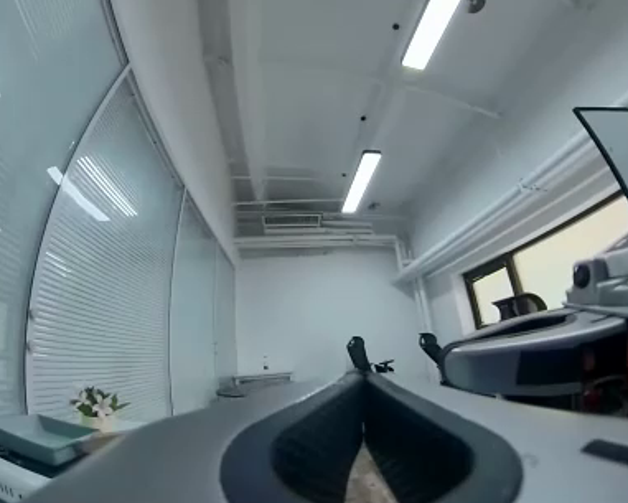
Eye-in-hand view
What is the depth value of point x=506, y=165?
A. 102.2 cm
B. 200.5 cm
B

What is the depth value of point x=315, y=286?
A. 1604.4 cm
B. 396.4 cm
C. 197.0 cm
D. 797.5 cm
B

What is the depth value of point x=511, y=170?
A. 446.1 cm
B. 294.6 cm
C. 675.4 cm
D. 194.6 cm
D

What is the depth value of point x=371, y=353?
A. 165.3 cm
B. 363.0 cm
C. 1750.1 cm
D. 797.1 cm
B

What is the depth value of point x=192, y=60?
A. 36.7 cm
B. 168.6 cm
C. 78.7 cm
B

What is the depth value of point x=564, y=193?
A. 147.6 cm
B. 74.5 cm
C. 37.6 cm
A

